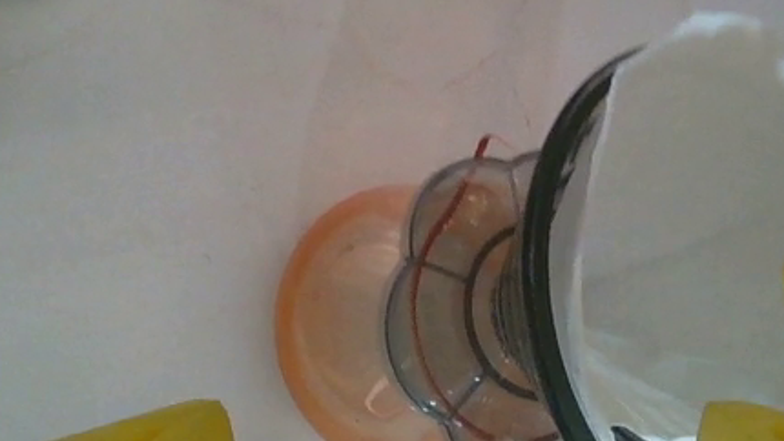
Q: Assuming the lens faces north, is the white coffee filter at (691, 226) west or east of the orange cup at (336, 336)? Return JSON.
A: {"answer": "east"}
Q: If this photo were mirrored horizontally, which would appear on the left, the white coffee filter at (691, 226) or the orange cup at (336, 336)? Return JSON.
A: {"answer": "the white coffee filter"}
